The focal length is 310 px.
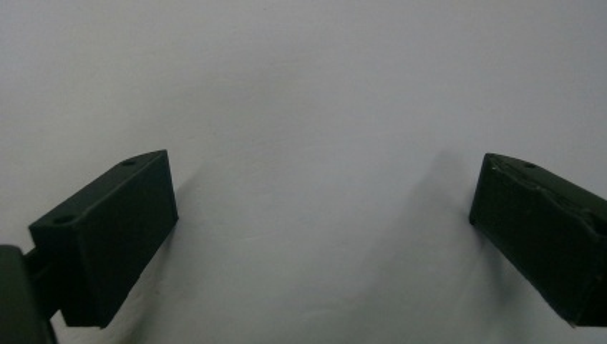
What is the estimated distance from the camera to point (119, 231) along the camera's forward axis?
0.065 meters

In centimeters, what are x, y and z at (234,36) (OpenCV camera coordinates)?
(-2.9, -5.6, 12.9)

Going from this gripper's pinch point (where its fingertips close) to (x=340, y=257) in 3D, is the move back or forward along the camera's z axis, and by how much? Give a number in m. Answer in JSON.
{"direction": "back", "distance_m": 0.019}

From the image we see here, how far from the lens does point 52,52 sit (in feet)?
0.403

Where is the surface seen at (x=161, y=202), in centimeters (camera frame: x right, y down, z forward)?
(-3.7, 0.8, 8.0)

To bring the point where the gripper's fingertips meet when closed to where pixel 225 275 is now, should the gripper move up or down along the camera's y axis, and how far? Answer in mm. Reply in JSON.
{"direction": "down", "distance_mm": 28}

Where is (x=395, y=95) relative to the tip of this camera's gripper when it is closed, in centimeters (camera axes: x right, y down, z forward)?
(2.5, -3.1, 0.7)

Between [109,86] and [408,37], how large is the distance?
0.121m

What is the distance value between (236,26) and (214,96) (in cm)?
3.7

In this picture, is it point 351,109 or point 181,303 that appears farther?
point 351,109

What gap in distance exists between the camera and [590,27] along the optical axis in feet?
0.444

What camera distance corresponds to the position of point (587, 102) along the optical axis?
4.73 inches

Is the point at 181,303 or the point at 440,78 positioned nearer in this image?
the point at 181,303

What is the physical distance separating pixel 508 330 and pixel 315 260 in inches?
2.24

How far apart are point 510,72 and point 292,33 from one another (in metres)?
0.090

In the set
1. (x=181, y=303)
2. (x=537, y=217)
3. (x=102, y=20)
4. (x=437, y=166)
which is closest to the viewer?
(x=537, y=217)

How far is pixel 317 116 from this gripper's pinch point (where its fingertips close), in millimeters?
23

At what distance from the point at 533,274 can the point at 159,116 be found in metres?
0.119

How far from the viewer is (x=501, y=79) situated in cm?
12.4

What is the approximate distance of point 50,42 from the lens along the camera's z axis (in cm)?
12.5

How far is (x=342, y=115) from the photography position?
11.4cm

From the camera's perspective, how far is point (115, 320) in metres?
0.084

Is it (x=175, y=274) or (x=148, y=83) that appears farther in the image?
(x=148, y=83)

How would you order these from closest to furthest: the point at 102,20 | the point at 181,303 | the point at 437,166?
the point at 181,303 < the point at 437,166 < the point at 102,20

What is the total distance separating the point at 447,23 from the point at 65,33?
0.529ft

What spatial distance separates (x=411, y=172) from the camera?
10.5 centimetres

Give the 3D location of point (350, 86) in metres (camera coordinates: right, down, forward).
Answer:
(0.018, -0.033, 0.120)
